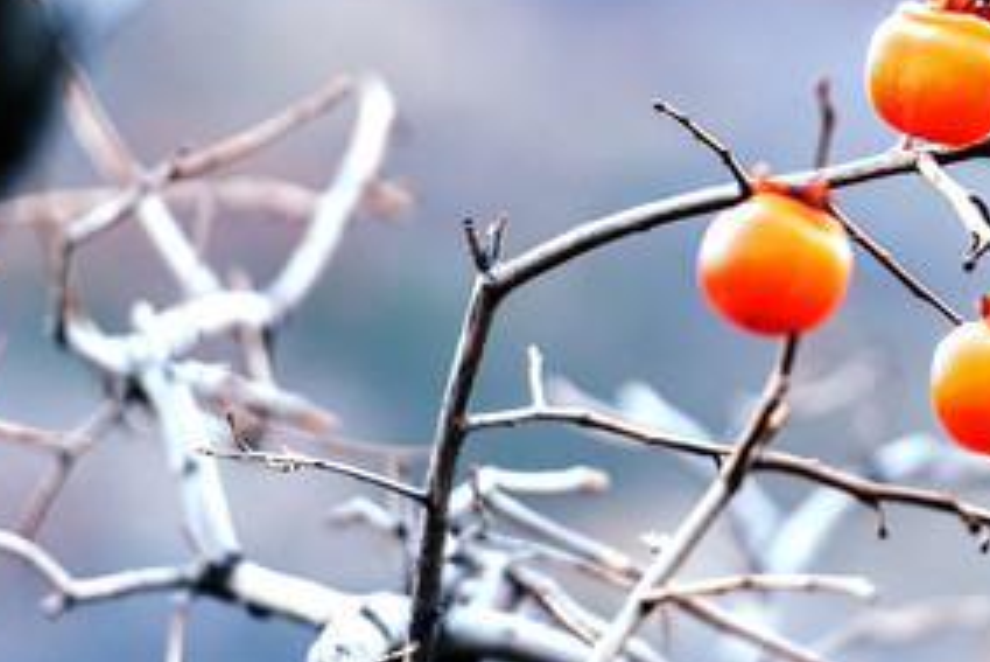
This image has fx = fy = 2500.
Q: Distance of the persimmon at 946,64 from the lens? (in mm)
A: 915 mm.
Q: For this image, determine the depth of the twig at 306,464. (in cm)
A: 97.1 cm.
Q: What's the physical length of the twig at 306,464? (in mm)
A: 89 mm.
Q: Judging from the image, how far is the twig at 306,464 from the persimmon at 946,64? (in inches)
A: 11.6 in.
